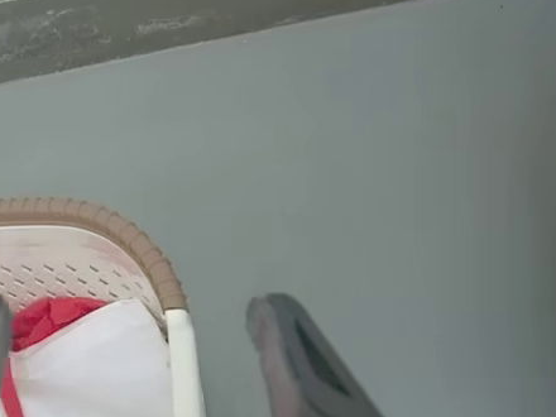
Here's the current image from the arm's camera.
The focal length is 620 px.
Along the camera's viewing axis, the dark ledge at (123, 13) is 17.2 in out.
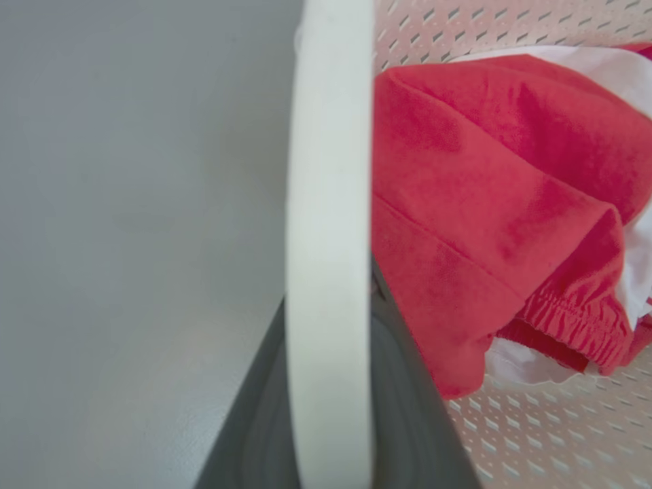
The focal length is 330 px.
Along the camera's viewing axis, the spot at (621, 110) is 4.8 in out.
